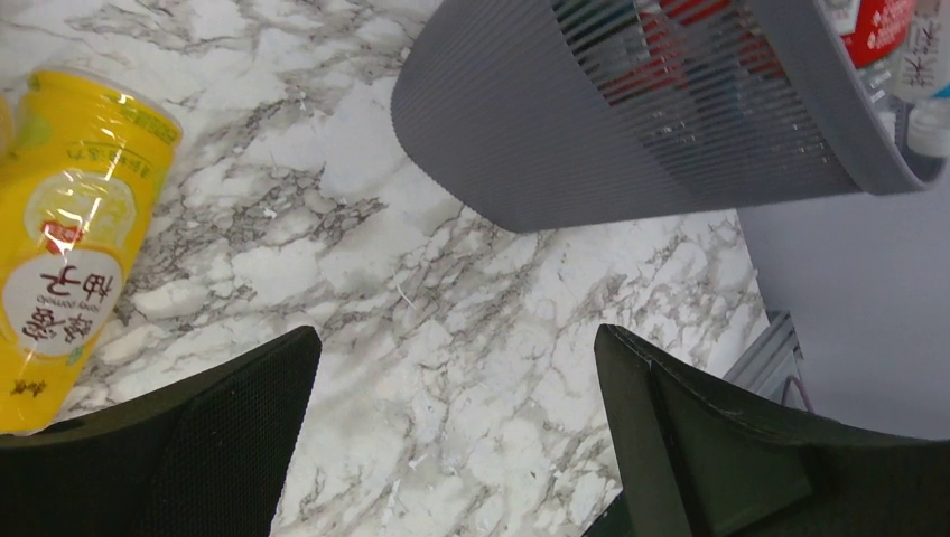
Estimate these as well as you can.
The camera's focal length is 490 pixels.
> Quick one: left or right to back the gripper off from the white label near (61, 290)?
right
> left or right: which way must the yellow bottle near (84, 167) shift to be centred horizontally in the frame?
right
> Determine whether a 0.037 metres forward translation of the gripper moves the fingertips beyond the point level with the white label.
no
